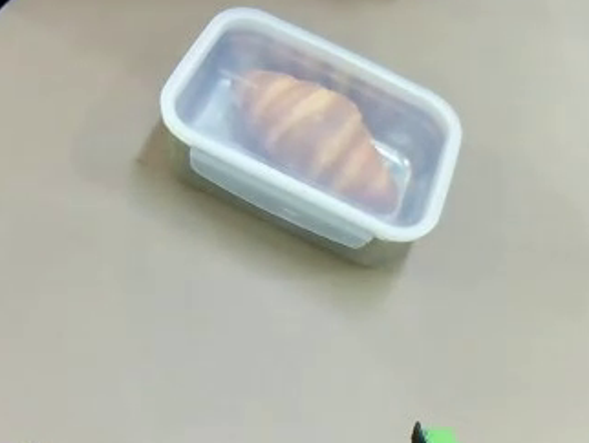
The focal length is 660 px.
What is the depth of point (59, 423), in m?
0.36
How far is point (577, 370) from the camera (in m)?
0.44
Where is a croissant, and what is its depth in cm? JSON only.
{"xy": [317, 134], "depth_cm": 44.4}
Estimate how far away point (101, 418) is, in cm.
36.8
